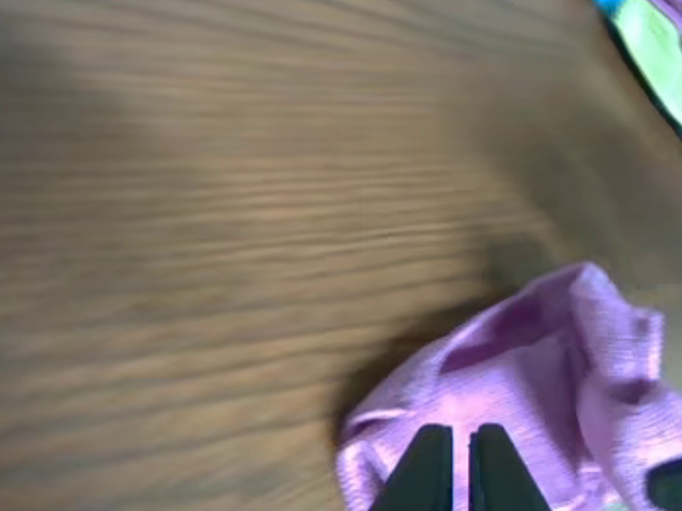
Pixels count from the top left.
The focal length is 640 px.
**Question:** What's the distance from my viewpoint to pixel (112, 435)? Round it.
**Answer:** 0.23 m

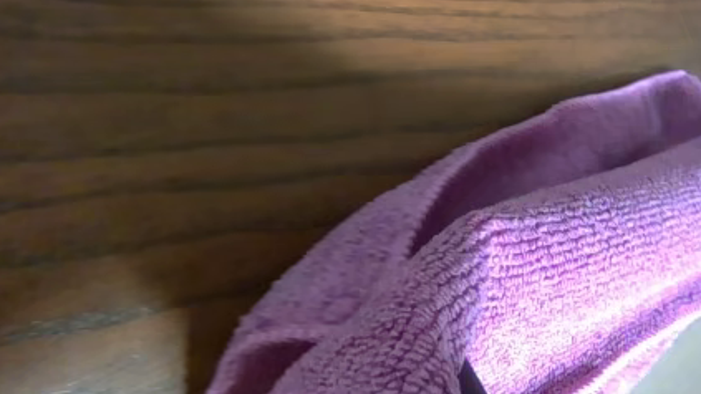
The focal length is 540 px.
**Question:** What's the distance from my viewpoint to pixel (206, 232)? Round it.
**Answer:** 0.13 m

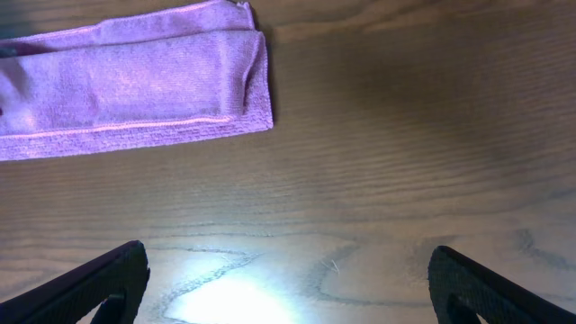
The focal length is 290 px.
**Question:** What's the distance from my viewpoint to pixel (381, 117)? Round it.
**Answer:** 0.25 m

